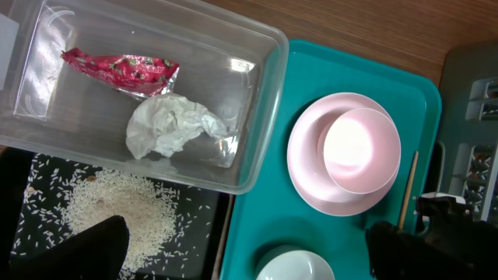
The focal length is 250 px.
1. I need to center on the shiny red snack wrapper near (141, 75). Shift left or right? Reply in plain English.
Left, I think.
2. How far must the end effector move forward until its tips are level with the shiny red snack wrapper? Reply in plain English.
26 cm along the approach axis.
